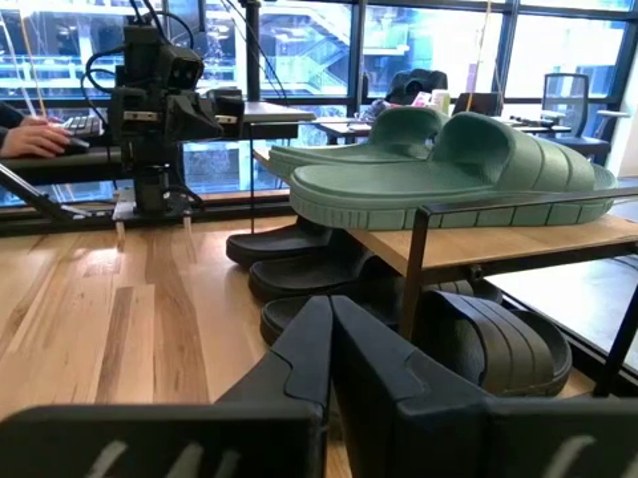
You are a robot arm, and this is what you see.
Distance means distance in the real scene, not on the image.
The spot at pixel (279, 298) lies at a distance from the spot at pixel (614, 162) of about 205.9 in.
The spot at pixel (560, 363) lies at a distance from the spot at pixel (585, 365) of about 2.0 in.
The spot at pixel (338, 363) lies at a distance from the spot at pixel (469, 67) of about 177.8 in.
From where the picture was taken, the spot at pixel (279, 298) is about 18.3 in away.
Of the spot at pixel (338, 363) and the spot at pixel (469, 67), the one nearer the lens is the spot at pixel (338, 363).
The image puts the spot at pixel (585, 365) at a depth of 15.4 in.
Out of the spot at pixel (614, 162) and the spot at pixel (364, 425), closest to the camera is the spot at pixel (364, 425).
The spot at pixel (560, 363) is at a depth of 14.2 in.
